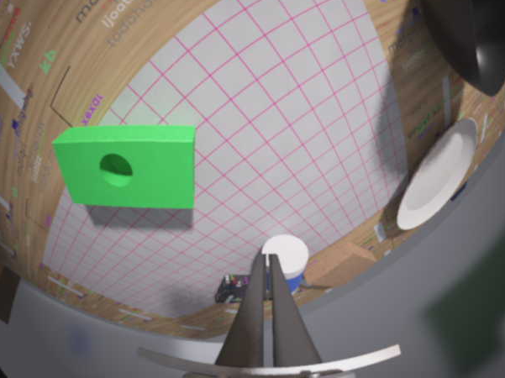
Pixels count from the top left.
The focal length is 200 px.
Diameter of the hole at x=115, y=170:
2.5 centimetres
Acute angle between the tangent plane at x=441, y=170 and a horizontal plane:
0°
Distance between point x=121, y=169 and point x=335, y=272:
30.8 centimetres
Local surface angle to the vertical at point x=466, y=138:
66°
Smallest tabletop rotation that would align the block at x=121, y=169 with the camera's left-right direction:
9°
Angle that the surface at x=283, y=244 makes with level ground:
90°
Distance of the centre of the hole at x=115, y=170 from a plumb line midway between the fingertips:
10.0 centimetres
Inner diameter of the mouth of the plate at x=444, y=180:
20.7 centimetres
